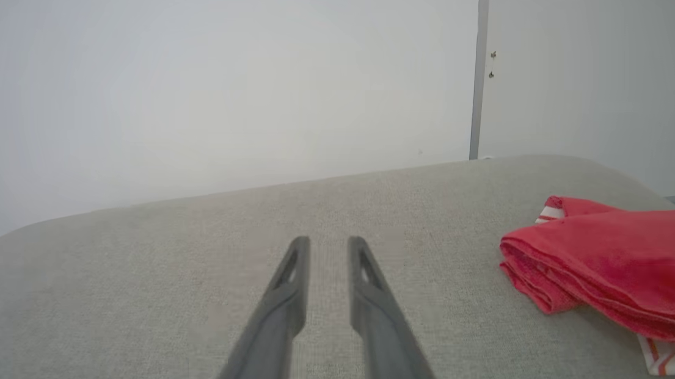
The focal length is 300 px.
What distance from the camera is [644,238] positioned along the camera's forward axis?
21.8 centimetres

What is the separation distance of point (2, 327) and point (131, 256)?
138 millimetres

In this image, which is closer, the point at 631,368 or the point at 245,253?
the point at 631,368

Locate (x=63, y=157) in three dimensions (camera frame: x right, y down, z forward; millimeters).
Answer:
(-641, -75, 662)

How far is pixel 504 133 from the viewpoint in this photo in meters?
0.635

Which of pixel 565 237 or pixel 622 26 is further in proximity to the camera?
pixel 622 26

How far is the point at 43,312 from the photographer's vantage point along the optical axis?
29.2cm

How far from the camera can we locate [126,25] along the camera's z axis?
0.539 meters

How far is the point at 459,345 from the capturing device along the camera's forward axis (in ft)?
0.698

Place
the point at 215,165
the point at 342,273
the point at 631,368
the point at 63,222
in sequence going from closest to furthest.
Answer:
1. the point at 631,368
2. the point at 342,273
3. the point at 63,222
4. the point at 215,165

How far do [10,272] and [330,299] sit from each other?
460 mm

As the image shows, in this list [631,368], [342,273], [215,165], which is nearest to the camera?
[631,368]

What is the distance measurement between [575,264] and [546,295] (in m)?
0.031

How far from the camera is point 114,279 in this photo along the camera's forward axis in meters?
0.320

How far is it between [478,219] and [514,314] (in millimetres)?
117

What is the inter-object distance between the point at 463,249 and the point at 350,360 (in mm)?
148

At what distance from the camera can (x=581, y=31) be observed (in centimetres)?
53.5

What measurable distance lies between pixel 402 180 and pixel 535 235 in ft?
0.676

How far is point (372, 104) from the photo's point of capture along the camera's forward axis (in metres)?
0.616

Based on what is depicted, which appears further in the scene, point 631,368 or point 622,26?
point 622,26

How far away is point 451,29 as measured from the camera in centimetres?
54.8

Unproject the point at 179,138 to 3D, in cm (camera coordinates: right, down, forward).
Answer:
(-34.9, -11.1, 64.9)

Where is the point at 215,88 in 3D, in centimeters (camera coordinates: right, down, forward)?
(-24.6, -20.4, 59.9)
